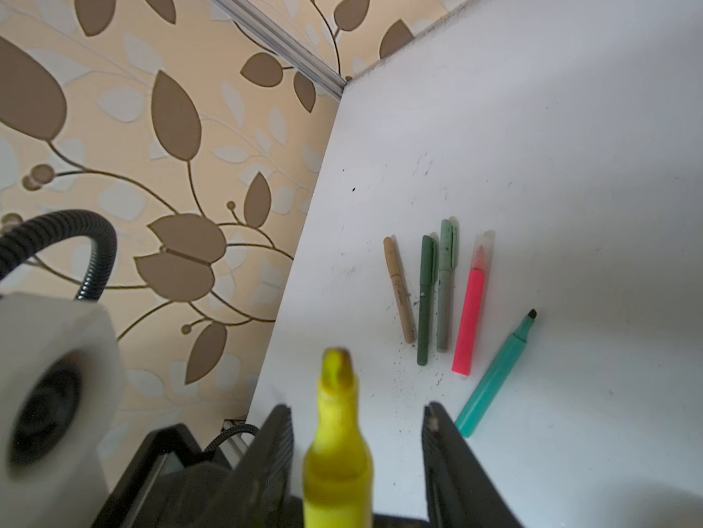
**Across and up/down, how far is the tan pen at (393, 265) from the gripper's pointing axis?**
Aligning the claw with the tan pen at (393, 265) in the gripper's own frame takes 0.051 m right and 0.144 m down.

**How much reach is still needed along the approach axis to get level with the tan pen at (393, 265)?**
For the fingertips to be even with the tan pen at (393, 265), the arm must advance 0.305 m.

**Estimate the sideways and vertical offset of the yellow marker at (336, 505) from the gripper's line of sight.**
The in-plane displacement between the gripper axis and the yellow marker at (336, 505) amounts to 0.004 m left and 0.009 m down.

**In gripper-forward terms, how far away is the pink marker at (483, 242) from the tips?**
Projected onto the approach axis, the distance from the fingertips to the pink marker at (483, 242) comes to 0.247 m.

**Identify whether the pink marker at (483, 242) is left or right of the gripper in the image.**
To center on the pink marker at (483, 242), the arm must translate right.

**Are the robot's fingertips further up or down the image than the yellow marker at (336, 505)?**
The robot's fingertips are further up in the image.

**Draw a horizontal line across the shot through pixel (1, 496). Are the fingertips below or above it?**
The fingertips appear above pixel (1, 496) in the shot.

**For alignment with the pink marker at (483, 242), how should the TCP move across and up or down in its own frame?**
The alignment correction needed for the pink marker at (483, 242) in the end effector's frame is 0.136 m right and 0.082 m down.

